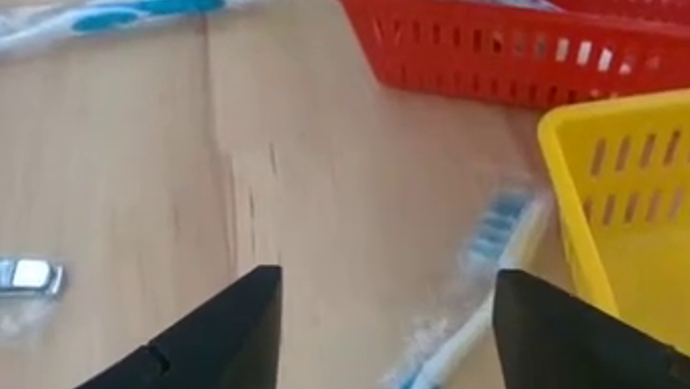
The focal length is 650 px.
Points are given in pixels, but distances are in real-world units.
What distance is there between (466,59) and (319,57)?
0.072 meters

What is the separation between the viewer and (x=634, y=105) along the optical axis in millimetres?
177

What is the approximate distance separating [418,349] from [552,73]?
0.105 m

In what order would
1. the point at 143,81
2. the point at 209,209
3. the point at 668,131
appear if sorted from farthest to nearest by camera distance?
the point at 143,81 > the point at 209,209 > the point at 668,131

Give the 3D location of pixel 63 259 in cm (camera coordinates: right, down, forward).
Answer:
(-10.3, 2.4, 23.8)

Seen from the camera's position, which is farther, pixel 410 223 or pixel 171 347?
pixel 410 223

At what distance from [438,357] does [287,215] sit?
75 millimetres

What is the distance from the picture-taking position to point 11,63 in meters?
0.303

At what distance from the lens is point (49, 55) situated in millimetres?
303

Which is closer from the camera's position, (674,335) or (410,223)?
(674,335)

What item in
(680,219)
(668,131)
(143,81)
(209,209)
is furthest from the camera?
(143,81)

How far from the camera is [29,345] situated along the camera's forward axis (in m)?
0.220

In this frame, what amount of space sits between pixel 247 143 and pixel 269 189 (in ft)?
0.083

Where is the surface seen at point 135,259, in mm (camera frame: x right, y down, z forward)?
(-75, 23, 234)

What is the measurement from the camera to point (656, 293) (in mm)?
202

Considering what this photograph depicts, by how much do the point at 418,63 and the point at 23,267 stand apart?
0.529 feet

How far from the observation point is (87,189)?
0.255 metres

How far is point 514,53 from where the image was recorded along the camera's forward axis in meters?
0.224

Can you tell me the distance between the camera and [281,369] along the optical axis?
0.205 meters

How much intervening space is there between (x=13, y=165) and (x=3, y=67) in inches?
2.51

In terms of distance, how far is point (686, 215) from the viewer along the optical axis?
0.210 metres

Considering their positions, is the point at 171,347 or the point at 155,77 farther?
the point at 155,77

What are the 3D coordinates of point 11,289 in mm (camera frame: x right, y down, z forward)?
(-118, 33, 229)
